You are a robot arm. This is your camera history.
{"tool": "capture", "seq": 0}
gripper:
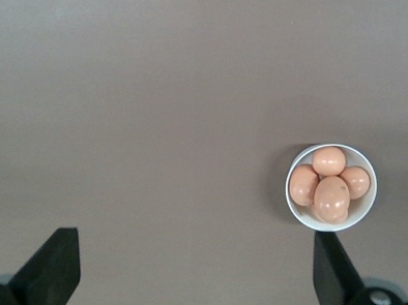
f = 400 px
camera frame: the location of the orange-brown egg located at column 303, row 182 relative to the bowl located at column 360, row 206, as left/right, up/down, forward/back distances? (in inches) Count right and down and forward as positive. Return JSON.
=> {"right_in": -3.1, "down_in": -1.4, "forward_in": -0.5}
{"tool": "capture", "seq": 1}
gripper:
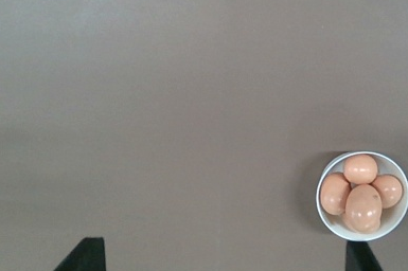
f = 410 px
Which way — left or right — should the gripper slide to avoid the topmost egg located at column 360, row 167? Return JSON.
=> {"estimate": "left"}
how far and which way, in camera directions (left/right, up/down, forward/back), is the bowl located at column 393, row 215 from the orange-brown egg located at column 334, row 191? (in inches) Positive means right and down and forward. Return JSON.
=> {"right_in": 3.1, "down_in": 1.4, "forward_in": 0.5}
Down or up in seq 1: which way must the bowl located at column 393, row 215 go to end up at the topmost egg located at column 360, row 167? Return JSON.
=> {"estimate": "up"}
